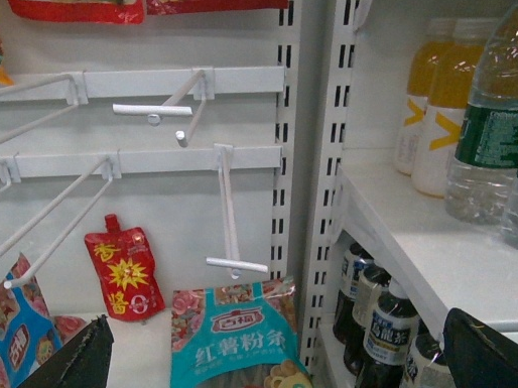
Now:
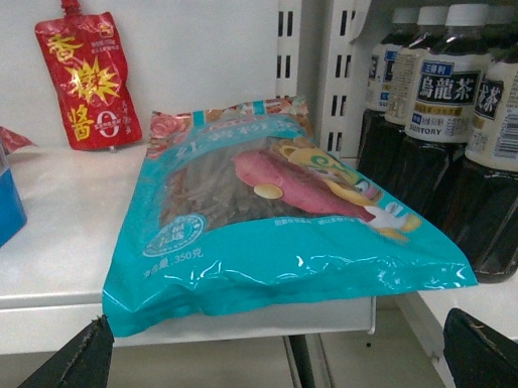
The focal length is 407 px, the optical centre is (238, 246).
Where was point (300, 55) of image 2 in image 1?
[290, 240]
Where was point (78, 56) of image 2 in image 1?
[116, 257]
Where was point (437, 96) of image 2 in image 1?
[383, 337]
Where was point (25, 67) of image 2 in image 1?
[75, 262]
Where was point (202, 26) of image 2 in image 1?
[212, 232]
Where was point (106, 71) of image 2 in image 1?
[138, 265]
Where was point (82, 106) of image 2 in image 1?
[119, 292]
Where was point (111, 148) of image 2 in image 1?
[141, 320]
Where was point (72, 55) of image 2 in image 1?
[112, 256]
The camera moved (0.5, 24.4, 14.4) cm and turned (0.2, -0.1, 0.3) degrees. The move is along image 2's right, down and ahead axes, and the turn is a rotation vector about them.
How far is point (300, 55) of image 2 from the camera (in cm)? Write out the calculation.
In image 1: (290, 240)
Lens distortion: small
With the camera's turn undone = (290, 240) rotated by (-0.2, 0.1, -0.3) degrees = (291, 241)
Disparity in y = 241 - 55 = 186 px
Pixels from centre = 241 - 246 = -5 px
Depth = (focal length · move down - pixels from centre · move ahead) / disparity = (407 · 24.4 - (-5) · 14.4) / 186 = (9930.8 - (-72)) / 186 = 10002.8 / 186 = 53.8 cm
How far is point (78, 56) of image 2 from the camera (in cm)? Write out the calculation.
In image 1: (116, 257)
Lens distortion: small
With the camera's turn undone = (116, 257) rotated by (-0.2, 0.1, -0.3) degrees = (117, 259)
Disparity in y = 259 - 56 = 203 px
Pixels from centre = 259 - 246 = 13 px
Depth = (focal length · move down - pixels from centre · move ahead) / disparity = (407 · 24.4 - 13 · 14.4) / 203 = (9930.8 - 187.2) / 203 = 9743.6 / 203 = 48.0 cm
